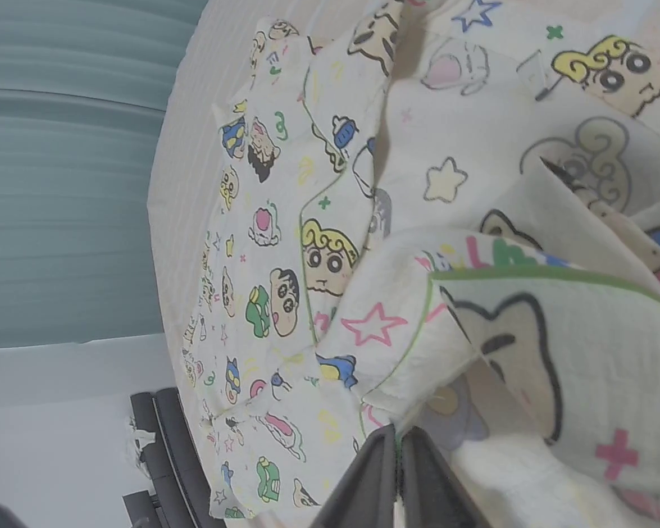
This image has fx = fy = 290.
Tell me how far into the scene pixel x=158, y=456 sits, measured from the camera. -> 155.0 centimeters
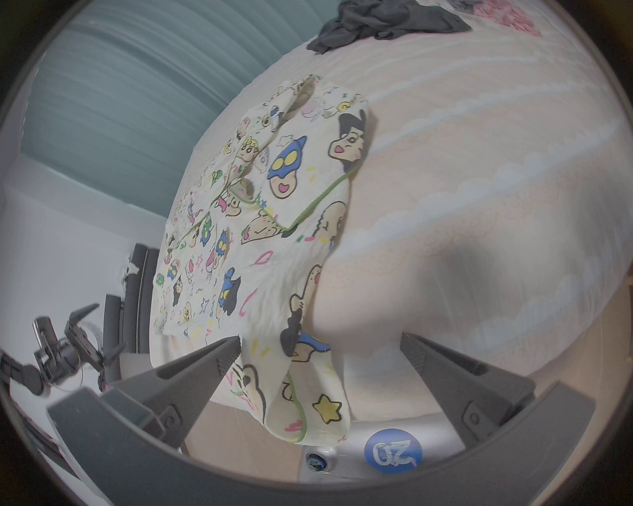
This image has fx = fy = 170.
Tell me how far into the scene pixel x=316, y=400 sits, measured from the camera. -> 9.9 centimeters
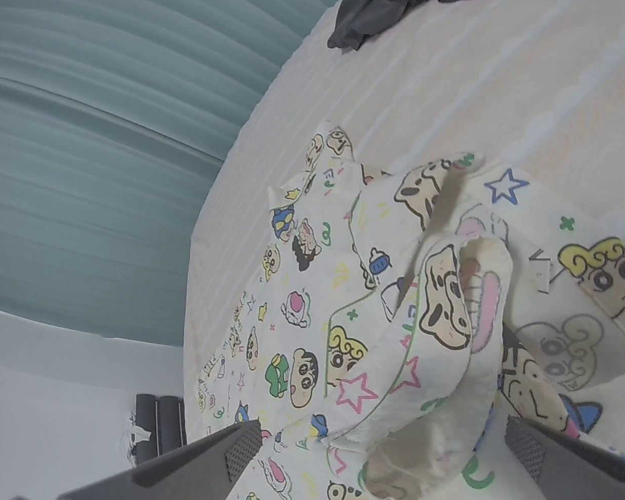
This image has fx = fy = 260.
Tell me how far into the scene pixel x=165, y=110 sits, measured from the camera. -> 124.9 centimeters
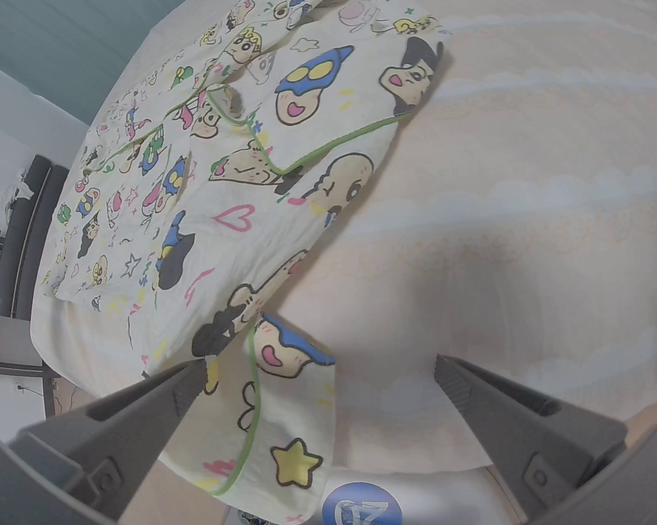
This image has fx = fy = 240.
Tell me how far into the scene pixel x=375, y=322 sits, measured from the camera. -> 10.2 centimeters
